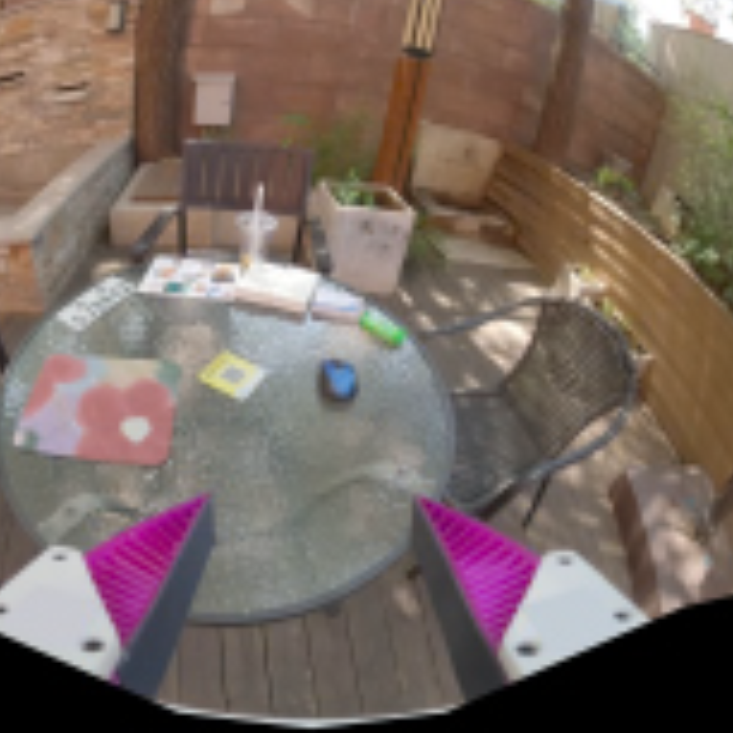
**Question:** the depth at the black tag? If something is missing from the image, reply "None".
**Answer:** None

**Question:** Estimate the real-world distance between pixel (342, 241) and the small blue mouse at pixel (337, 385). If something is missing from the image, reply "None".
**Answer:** 149 centimetres

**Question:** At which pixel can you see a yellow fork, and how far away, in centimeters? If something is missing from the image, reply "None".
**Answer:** None

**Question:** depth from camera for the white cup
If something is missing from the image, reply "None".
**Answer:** 85 centimetres

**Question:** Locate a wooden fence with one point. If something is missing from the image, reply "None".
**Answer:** (663, 294)

